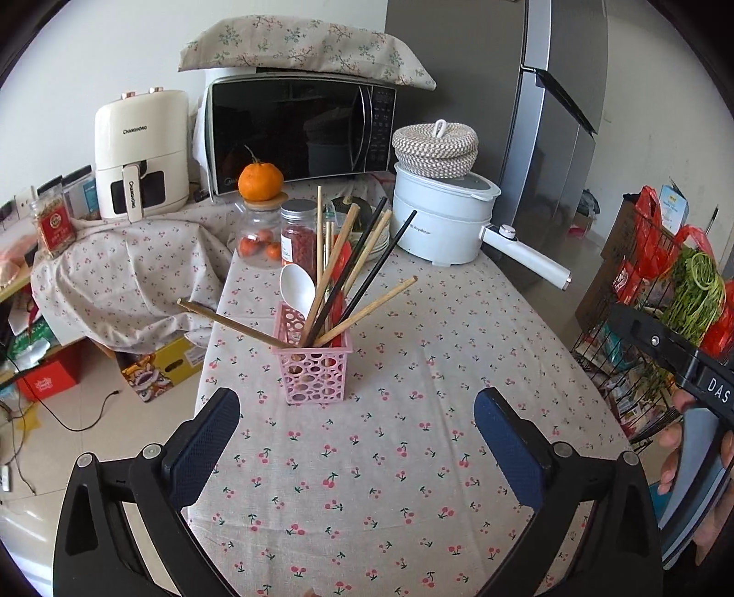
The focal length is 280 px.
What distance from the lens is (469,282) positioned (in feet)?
1.82

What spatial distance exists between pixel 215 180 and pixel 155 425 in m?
0.60

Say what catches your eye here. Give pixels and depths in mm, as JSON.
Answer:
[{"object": "pink perforated utensil basket", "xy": [314, 366], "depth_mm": 282}, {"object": "air fryer", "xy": [143, 156], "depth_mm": 379}, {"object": "white spoon", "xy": [298, 287], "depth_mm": 292}, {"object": "fridge", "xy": [550, 114], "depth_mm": 457}, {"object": "white electric pot", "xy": [445, 221], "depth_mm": 506}, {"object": "cherry-print tablecloth", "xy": [413, 459], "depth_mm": 276}]

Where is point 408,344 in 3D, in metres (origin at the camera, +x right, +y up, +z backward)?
(0.073, -0.051, -0.413)

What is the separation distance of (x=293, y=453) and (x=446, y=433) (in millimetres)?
179

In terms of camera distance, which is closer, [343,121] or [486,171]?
[343,121]

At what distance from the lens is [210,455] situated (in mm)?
79

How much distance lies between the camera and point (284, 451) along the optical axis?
271 mm

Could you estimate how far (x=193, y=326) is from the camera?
600 millimetres

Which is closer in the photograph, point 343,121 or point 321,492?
point 321,492

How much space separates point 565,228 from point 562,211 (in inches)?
9.99

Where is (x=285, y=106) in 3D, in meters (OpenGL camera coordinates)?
(-0.152, 0.422, -0.458)

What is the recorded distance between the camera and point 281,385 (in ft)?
1.11

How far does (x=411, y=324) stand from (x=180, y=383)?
629mm

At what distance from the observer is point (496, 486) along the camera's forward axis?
24.6cm

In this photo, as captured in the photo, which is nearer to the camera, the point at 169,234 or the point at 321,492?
the point at 321,492

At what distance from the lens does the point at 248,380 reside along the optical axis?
33.5 cm

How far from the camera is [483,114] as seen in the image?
0.56 m
